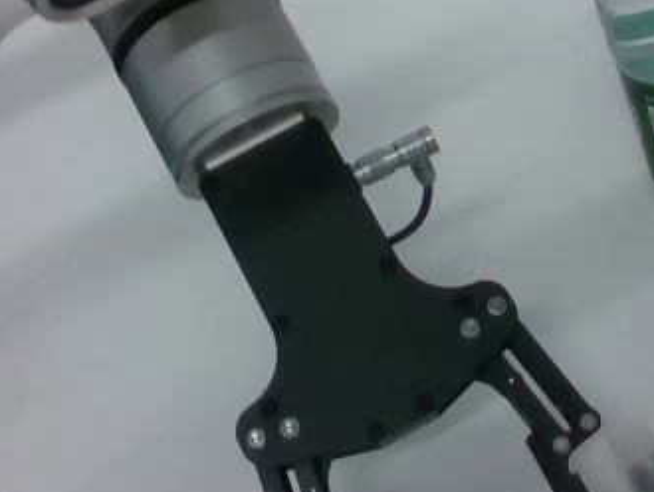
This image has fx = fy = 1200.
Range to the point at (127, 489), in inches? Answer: The point at (127, 489) appears at a camera distance of 18.2 in.
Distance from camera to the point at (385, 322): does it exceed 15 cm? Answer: Yes
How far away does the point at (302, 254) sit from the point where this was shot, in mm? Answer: The distance between the lens and the point at (302, 254) is 339 mm.
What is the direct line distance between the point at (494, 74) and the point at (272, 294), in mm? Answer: The actual distance between the point at (494, 74) and the point at (272, 294) is close to 249 mm.
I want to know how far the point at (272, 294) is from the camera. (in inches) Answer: From where the picture was taken, the point at (272, 294) is about 13.4 in away.
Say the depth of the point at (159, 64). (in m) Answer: The distance from the camera to the point at (159, 64) is 0.345 m.
